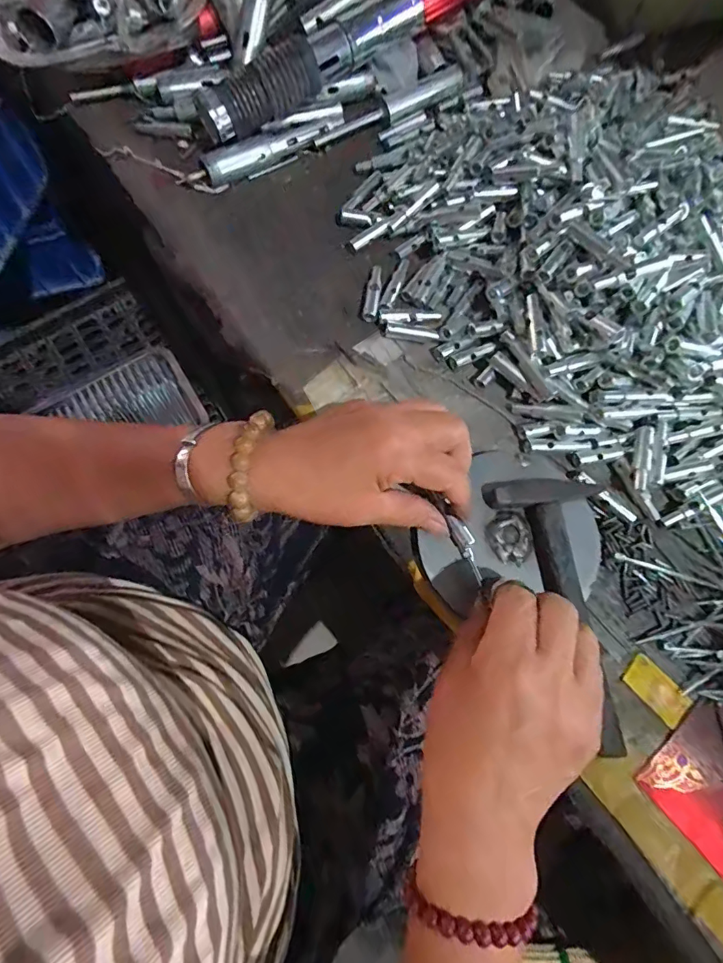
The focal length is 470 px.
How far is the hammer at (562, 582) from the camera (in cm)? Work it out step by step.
Opposite edges: (578, 481), (601, 756)
Physical span parallel to the image plane: about 18.4 cm
Span in pixels = sqrt((601 - 578)^2 + (756 - 481)^2) = 276 px
Depth = focal length * physical span / span in pixels = 470 * 18.4 / 276 = 31.3 cm
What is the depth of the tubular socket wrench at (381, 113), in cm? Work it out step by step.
Opposite edges: (315, 140), (464, 77)
Physical span parallel to the image plane: about 15.0 cm
Span in pixels = sqrt((464 - 315)^2 + (140 - 77)^2) = 162 px
Depth = focal length * physical span / span in pixels = 470 * 15.0 / 162 = 43.5 cm
